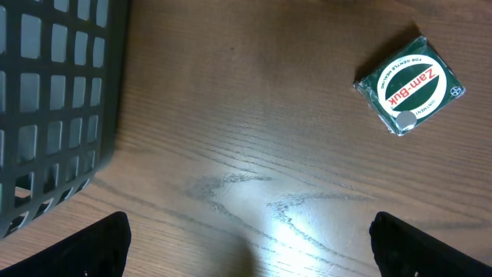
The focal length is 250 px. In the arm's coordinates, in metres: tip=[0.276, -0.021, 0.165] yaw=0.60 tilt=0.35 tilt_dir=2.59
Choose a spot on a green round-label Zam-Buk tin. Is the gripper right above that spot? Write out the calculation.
Green round-label Zam-Buk tin: pixel (412, 85)
Going straight down, the gripper lands at: (271, 147)
Offset right in the image ≈ 0.123 m
Offset up in the image ≈ 0.063 m
Image right, in the arm's axes = (cos(yaw), sin(yaw)) = (cos(0.60), sin(0.60)) = (0.825, 0.565)
Image up, in the arm's axes = (-sin(yaw), cos(yaw)) = (-0.565, 0.825)
Move = offset right * image right + offset up * image up = 0.123 * (0.825, 0.565) + 0.063 * (-0.565, 0.825) = (0.066, 0.121) m
Goal = tip + move = (0.276, -0.021) + (0.066, 0.121) = (0.342, 0.100) m
Distance to move = sqrt(0.066^2 + 0.121^2) = 0.138 m
Lined up (within 0.02 m)? 0.138 >= 0.02, so no
